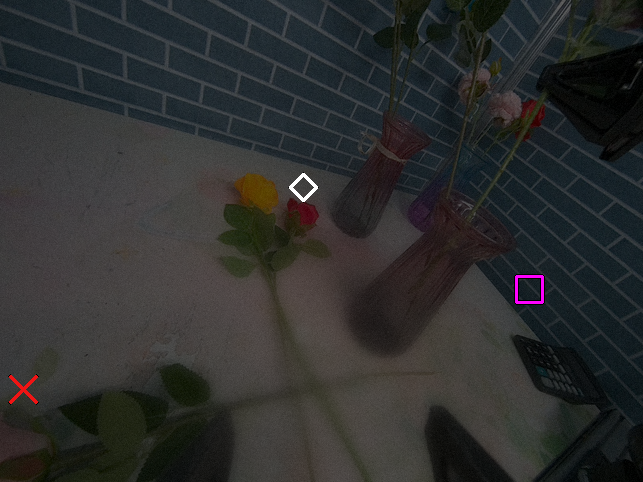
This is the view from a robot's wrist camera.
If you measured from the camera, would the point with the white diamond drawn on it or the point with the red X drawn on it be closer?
point with the red X drawn on it
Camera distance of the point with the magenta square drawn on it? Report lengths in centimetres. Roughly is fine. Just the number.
72
